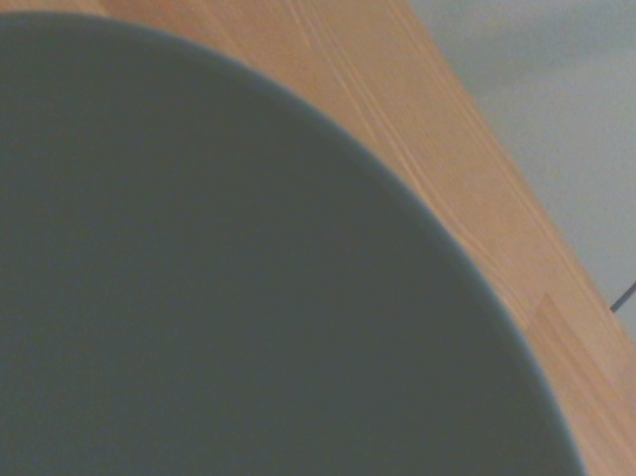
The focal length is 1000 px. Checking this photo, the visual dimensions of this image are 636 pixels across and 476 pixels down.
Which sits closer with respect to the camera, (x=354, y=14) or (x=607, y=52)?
(x=354, y=14)

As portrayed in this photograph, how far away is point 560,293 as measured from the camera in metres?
0.51

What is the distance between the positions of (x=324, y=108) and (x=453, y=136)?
0.09m

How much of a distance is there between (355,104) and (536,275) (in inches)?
5.30

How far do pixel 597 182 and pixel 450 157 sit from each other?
385 mm

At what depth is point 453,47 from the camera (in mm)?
824

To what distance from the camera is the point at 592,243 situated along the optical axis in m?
0.86

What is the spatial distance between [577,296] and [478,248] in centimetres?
8.3

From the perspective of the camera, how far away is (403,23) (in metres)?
0.49

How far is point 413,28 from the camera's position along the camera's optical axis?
19.52 inches

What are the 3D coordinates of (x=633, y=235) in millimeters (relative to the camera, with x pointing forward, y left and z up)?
(837, -268, 2)

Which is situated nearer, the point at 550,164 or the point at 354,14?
the point at 354,14

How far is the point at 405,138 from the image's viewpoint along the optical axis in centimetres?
46.1

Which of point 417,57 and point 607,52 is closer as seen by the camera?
point 417,57

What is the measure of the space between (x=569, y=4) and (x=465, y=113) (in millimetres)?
304

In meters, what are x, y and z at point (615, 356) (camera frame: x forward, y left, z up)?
(0.530, -0.161, -0.064)

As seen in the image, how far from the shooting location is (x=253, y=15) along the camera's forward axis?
0.42m

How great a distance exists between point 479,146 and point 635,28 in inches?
12.17

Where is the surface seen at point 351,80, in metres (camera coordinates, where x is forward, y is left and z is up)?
(0.447, -0.015, 0.070)

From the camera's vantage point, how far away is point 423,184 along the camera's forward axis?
1.508ft

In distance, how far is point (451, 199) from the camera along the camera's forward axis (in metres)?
0.47
